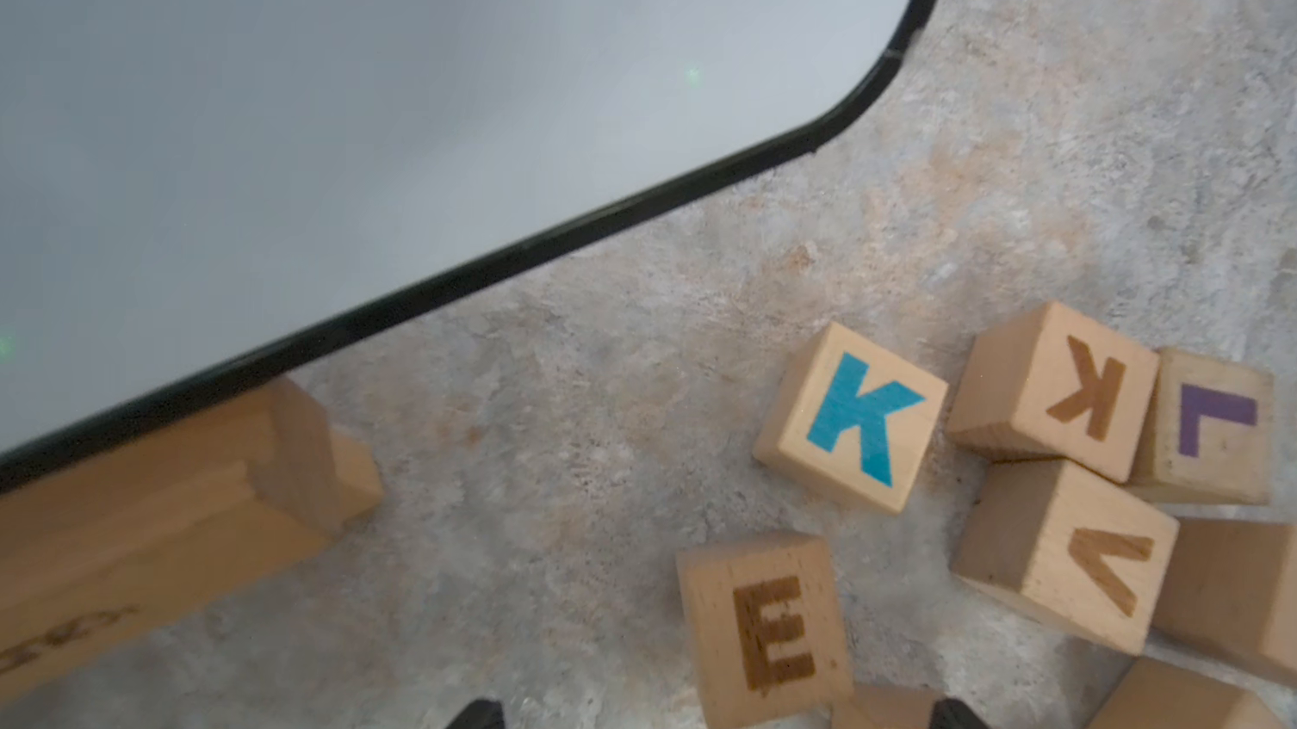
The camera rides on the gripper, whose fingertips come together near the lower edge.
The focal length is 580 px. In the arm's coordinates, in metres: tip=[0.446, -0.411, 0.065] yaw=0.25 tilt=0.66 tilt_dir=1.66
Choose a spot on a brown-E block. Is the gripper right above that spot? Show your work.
Brown-E block: at (758, 587)
Where the gripper would land: (710, 686)
Gap right in the picture ≈ 0.010 m
Gap up in the picture ≈ 0.017 m
Picture right, in the arm's axes = (cos(yaw), sin(yaw)) = (cos(0.25), sin(0.25)) = (0.969, 0.247)
Picture up, in the arm's axes = (-sin(yaw), cos(yaw)) = (-0.247, 0.969)
Move = gap right * picture right + gap up * picture up = 0.010 * (0.969, 0.247) + 0.017 * (-0.247, 0.969) = (0.005, 0.019) m
Goal = tip + move = (0.446, -0.411) + (0.005, 0.019) = (0.451, -0.392) m
Distance to move = sqrt(0.005^2 + 0.019^2) = 0.01965 m
Lined up (within 0.02 m)? 0.01965 < 0.02, so yes
